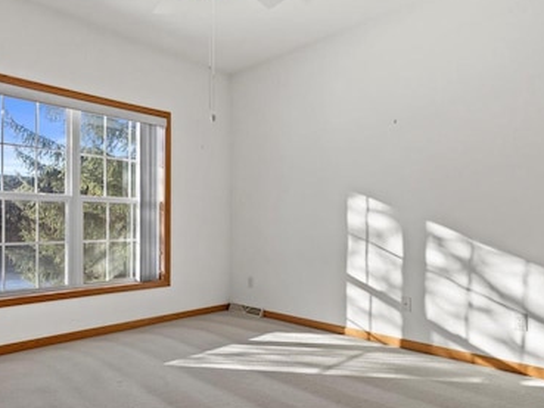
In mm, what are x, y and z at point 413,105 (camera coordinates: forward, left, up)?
(3805, -1136, 817)

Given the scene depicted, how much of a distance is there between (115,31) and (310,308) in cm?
332

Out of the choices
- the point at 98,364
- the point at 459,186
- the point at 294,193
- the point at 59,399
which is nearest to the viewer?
the point at 59,399

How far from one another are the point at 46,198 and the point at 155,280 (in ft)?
4.64

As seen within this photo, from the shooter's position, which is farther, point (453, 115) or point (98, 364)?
point (453, 115)

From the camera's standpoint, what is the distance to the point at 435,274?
3.61 metres

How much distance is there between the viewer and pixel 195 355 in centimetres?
321

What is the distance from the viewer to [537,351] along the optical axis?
125 inches

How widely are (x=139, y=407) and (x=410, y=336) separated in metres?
2.39

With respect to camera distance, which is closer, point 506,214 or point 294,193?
point 506,214

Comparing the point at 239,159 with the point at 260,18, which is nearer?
the point at 260,18

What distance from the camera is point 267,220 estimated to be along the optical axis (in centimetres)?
473

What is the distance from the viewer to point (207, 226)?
4767mm

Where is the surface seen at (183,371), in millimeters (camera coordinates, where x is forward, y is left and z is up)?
(2840, 635, -1191)

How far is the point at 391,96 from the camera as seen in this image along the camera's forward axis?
3.93 m

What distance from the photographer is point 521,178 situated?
3300mm

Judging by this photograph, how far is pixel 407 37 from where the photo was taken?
12.6ft

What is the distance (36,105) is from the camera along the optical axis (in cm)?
335

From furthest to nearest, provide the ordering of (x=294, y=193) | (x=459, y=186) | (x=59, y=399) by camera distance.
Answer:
(x=294, y=193)
(x=459, y=186)
(x=59, y=399)

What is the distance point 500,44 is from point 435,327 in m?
2.17

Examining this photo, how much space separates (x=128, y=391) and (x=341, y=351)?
1.83m

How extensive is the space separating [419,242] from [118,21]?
10.6ft

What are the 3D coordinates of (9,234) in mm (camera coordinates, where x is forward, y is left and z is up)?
(3129, 2175, -254)
